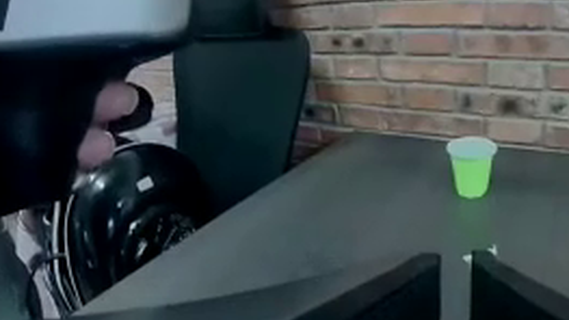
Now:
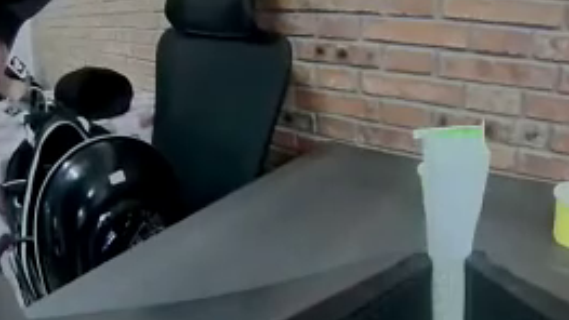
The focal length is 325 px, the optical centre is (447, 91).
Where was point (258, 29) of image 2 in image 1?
[273, 26]
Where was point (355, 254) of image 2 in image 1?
[392, 238]
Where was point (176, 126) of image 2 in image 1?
[199, 131]
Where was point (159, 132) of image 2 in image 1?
[182, 138]
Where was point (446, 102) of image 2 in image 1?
[469, 81]
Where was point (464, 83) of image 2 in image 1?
[484, 60]
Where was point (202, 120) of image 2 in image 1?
[225, 122]
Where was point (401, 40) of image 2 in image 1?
[417, 23]
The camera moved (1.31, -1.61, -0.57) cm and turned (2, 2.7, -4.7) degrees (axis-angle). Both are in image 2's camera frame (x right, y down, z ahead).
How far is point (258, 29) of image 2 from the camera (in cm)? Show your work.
Same point in image 1: (273, 26)
Lens distortion: too large to triangulate
Depth by eye ≈ 60.0 cm
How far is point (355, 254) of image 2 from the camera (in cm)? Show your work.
Same point in image 1: (392, 238)
Lens distortion: too large to triangulate
Depth by eye ≈ 37.9 cm
